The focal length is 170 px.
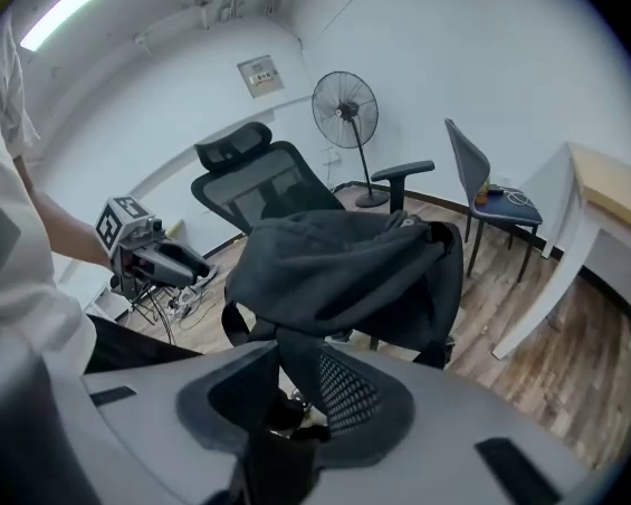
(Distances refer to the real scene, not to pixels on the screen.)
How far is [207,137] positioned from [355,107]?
176.7cm

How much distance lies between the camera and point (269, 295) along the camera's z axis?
0.162m

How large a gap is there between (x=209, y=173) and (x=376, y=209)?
1682mm

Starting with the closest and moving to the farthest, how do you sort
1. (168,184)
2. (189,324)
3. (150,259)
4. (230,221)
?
(150,259)
(230,221)
(189,324)
(168,184)

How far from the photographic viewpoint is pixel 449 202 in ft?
4.423

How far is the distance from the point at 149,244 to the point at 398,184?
2.521ft

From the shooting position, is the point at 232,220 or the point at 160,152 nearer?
the point at 232,220

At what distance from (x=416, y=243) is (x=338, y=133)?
1945 mm

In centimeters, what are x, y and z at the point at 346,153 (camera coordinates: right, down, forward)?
(47.8, -146.2, 230.4)

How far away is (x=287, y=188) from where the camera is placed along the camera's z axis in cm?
68.2

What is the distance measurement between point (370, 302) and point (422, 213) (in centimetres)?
169.2

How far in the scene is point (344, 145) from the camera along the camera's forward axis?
5.620 ft

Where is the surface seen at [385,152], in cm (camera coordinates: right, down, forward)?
(80.9, -113.1, 170.9)

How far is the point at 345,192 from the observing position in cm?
250.3

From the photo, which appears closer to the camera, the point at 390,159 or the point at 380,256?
the point at 380,256

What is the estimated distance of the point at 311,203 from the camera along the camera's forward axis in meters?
0.709

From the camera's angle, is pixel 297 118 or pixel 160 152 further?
pixel 297 118

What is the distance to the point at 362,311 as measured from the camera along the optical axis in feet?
0.446

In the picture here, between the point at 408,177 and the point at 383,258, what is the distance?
193.9 centimetres

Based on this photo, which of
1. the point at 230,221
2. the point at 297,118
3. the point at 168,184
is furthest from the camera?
the point at 297,118

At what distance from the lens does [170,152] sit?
1492 millimetres

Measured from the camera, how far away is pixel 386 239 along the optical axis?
7.15 inches

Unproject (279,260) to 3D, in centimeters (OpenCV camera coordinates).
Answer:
(-3.7, 0.9, 17.1)
